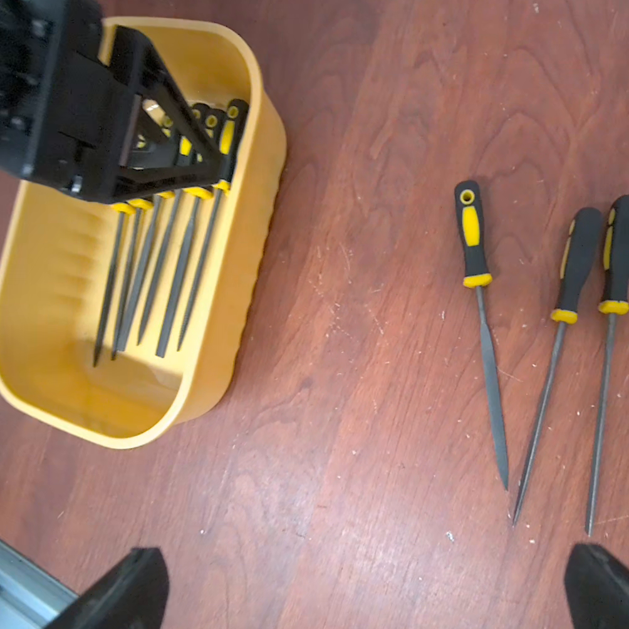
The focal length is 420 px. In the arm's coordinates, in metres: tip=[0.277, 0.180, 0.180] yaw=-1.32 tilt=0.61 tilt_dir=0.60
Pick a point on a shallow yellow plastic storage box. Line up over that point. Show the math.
Shallow yellow plastic storage box: pixel (114, 403)
Going straight down, the gripper lands at: (435, 451)
Gap right in the image ≈ -0.223 m
Gap up in the image ≈ 0.024 m
Image right, in the arm's axes = (cos(yaw), sin(yaw)) = (cos(-1.32), sin(-1.32)) = (0.248, -0.969)
Image up, in the arm's axes = (-sin(yaw), cos(yaw)) = (0.969, 0.248)
Move = gap right · image right + gap up · image up = -0.223 · (0.248, -0.969) + 0.024 · (0.969, 0.248) = (-0.032, 0.222) m
Target = tip + move = (0.277, 0.180) + (-0.032, 0.222) = (0.245, 0.402) m
Length of the move = √((-0.032)² + 0.222²) = 0.224 m
Lined up to begin with (within 0.02 m)? 0.224 ≥ 0.02, so no
